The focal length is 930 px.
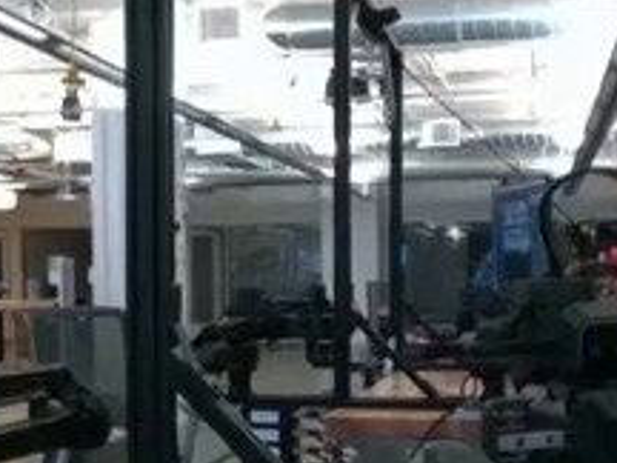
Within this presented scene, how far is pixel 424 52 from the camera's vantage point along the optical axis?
18.130 feet

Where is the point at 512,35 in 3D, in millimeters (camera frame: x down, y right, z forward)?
(-1096, 1161, 5334)

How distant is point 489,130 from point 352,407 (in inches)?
142.53

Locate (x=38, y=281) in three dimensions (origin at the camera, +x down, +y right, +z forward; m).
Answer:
(0.316, -1.647, 5.751)

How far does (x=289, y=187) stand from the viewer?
5.50 meters

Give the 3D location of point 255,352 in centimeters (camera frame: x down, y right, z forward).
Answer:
(30.2, -12.9, 228.5)

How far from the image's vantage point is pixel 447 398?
7.262 feet

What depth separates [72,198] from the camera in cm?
580.9

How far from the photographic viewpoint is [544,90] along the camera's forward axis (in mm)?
5492

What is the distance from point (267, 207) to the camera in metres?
5.49

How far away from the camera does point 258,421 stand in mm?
2202

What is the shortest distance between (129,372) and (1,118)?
5224mm

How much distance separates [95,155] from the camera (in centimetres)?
557.3

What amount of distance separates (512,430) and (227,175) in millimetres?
4967

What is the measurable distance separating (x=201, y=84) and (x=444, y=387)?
3.49 m

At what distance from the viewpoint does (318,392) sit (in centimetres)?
241.0

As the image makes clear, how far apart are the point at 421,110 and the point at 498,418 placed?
198.14 inches
